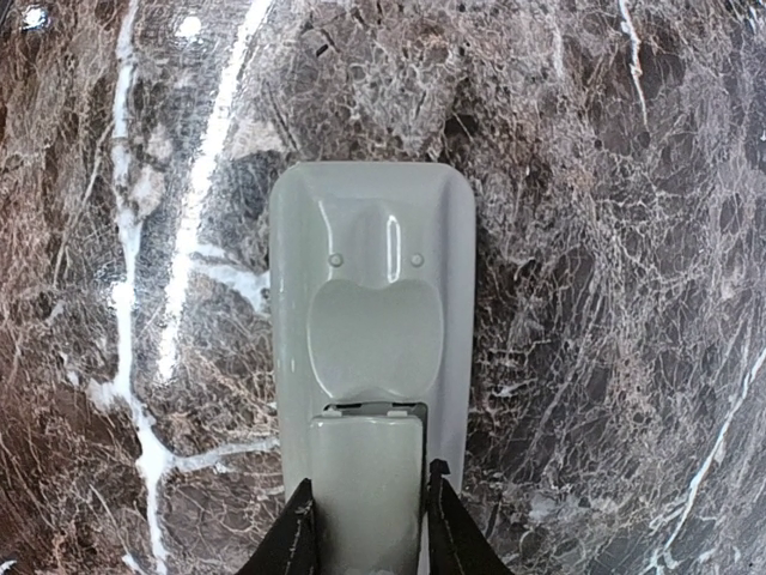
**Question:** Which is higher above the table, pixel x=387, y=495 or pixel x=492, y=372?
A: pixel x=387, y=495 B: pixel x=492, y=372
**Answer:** A

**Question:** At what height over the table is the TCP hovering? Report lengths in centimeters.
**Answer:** 2.2 cm.

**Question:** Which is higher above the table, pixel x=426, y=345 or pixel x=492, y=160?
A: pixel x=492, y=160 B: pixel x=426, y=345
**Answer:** B

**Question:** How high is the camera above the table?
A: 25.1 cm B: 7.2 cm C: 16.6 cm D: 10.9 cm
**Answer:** D

